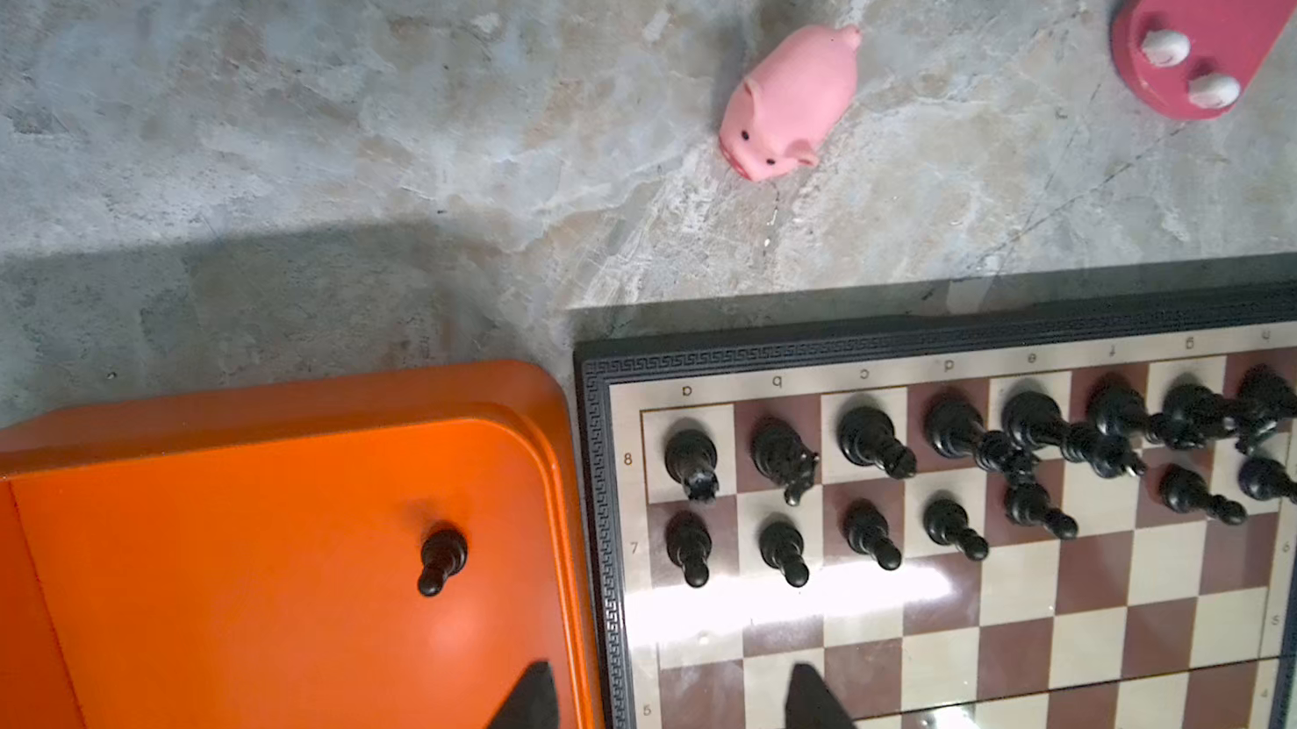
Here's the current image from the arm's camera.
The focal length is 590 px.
Q: If I poke the right side of the black pawn at <444, 546>, as seen in the image, does it move closer to the pink toy at <795, 93>?
A: No.
Q: Suppose this photo were printed on window glass so it reads correctly from indoors. Seen from outdoors, is the black pawn at <444, 546> to the right or left of the pink toy at <795, 93>?
A: Right.
